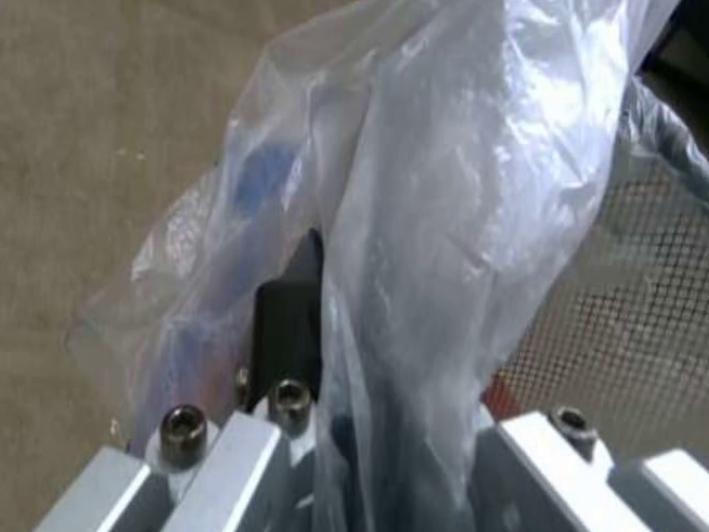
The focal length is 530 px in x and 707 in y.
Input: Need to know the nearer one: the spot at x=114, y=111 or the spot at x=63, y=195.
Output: the spot at x=63, y=195
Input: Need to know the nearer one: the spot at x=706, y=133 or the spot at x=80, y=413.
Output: the spot at x=80, y=413
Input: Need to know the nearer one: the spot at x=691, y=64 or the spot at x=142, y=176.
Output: the spot at x=142, y=176
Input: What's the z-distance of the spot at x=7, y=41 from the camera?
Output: 702 mm
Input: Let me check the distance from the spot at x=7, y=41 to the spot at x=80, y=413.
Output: 463 mm
